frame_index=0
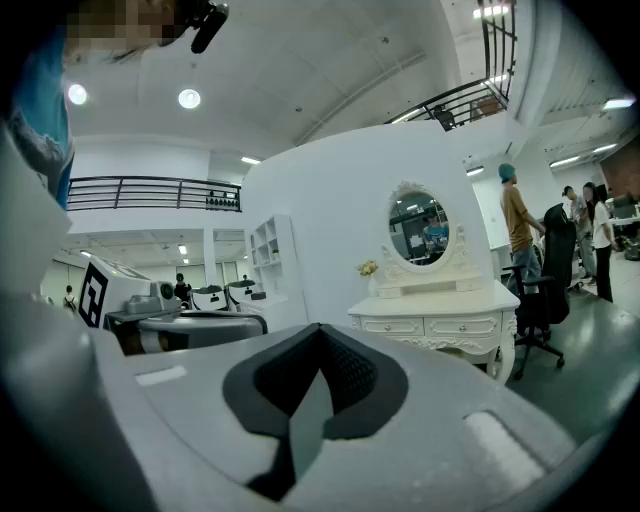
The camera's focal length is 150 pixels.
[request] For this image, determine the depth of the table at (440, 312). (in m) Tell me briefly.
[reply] Approximately 0.60 meters.
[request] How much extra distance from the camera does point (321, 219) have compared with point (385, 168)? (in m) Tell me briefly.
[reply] 0.57 meters farther.
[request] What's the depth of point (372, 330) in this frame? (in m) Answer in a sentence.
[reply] The depth is 0.86 meters.
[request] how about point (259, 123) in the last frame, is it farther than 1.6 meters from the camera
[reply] yep
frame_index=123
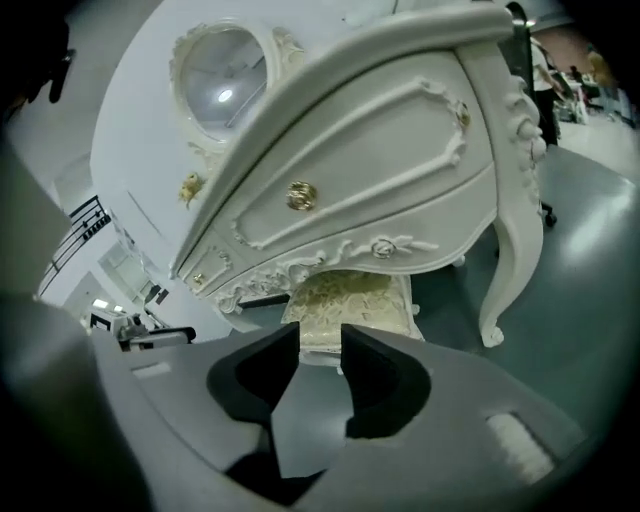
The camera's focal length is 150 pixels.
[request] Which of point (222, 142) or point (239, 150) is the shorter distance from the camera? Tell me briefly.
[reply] Point (239, 150), I think.
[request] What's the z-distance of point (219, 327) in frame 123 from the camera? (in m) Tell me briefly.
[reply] Approximately 1.36 meters.
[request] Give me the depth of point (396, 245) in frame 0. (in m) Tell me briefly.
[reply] 1.14 meters from the camera.
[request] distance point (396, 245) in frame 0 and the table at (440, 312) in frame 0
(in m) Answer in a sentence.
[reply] I get 0.64 meters.
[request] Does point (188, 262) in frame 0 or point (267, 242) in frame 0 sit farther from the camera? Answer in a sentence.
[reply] Point (188, 262) in frame 0 is further.
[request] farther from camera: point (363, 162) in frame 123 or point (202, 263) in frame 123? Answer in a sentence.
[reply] Point (202, 263) in frame 123 is farther.
